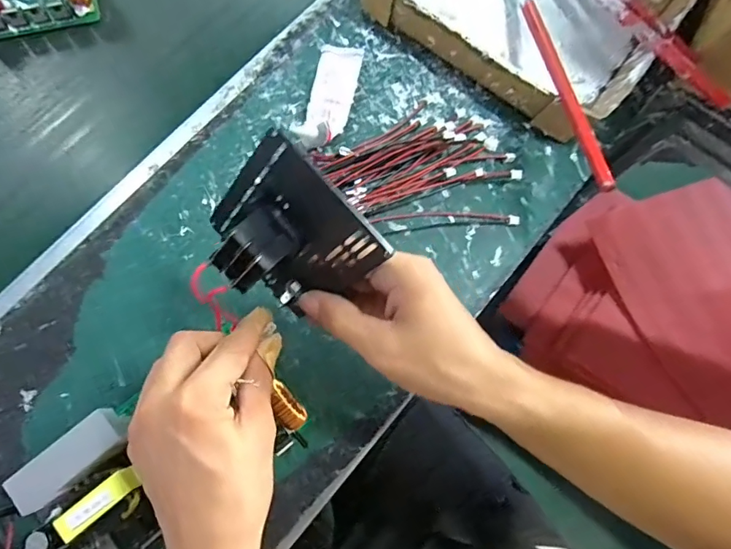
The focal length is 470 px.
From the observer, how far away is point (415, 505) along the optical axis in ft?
1.498

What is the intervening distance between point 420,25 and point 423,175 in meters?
0.133

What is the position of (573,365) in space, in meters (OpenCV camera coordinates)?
(0.331, 0.151, 0.805)

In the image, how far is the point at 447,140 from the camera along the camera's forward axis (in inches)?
15.32

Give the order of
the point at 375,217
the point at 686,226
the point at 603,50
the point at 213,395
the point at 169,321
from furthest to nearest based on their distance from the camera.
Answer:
the point at 686,226
the point at 603,50
the point at 375,217
the point at 169,321
the point at 213,395

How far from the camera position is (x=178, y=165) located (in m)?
0.376

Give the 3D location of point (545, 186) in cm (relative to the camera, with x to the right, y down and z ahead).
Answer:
(14.4, -7.1, 41.3)

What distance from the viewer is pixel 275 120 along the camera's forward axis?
0.400m

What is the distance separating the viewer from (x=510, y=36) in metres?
0.457

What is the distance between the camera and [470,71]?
43.0cm

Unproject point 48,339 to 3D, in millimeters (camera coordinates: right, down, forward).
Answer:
(-240, 49, 322)

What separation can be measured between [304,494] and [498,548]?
0.224 m

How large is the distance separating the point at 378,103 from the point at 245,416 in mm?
293

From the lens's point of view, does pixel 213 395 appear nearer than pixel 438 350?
Yes

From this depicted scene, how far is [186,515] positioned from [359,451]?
0.144 m

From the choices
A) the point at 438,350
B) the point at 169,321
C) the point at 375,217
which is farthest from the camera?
the point at 375,217

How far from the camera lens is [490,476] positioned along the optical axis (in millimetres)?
476

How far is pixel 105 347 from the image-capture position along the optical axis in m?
0.324

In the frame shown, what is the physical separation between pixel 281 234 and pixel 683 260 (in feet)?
2.768

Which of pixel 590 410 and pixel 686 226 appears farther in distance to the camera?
pixel 686 226

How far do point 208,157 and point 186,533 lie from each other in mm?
283

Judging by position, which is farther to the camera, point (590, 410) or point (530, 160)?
point (530, 160)

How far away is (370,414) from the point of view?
13.33 inches
